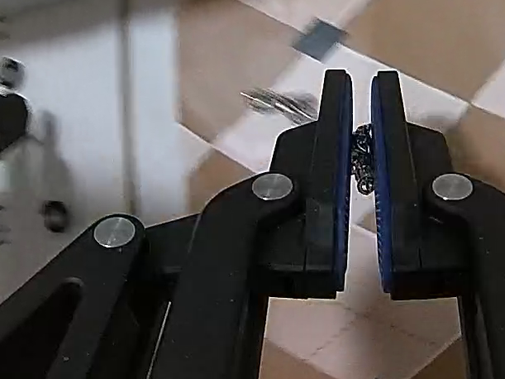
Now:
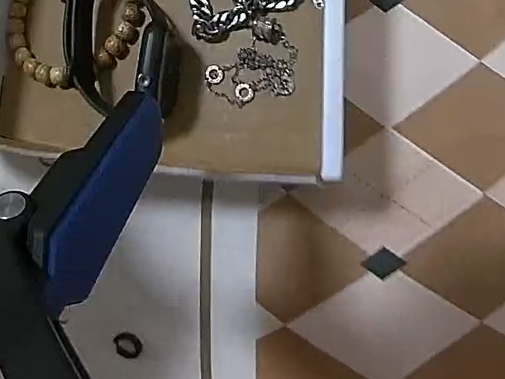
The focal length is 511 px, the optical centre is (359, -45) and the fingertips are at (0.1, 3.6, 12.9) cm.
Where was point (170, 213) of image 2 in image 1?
[91, 42]
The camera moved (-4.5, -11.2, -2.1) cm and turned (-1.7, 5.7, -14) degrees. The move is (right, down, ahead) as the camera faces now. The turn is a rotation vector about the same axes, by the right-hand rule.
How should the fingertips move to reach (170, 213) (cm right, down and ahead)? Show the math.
In image 1: (91, 42)
Lens distortion: too large to triangulate
Depth by eye ≈ 19.2 cm
Right of the camera ≈ -8.2 cm
Down from the camera ≈ 11.2 cm
Offset = (right, down, depth) − fingertips = (-8.2, 11.2, 19.2) − (0.1, 3.6, 12.9) = (-8.3, 7.6, 6.3) cm
Between the fingers? no
